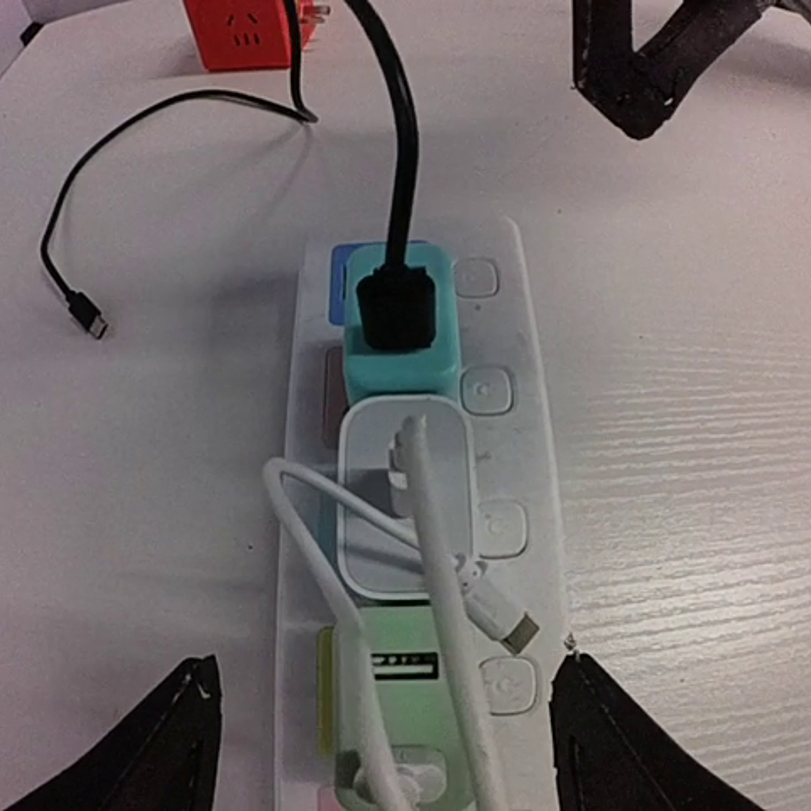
(1) If the wrist camera were aimed at the teal adapter at column 404, row 374, which way should it pan to aim at the red charger at column 249, row 24, right or left? Answer in JSON.
Solution: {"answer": "left"}
(2) A list sorted from nearest to farthest from the camera puts the red charger at column 249, row 24 before the white adapter at column 396, row 502. Is that order wrong or correct? Answer in JSON.
Solution: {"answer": "wrong"}
(3) Sliding the green adapter at column 401, row 676 away from the red charger at column 249, row 24? Push it left or right, as the camera sees it? Answer in JSON.
Solution: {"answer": "right"}
(4) Would a depth camera at this viewpoint give the red charger at column 249, row 24 a lesser depth reading than the teal adapter at column 404, row 374? Answer in JSON.
Solution: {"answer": "no"}
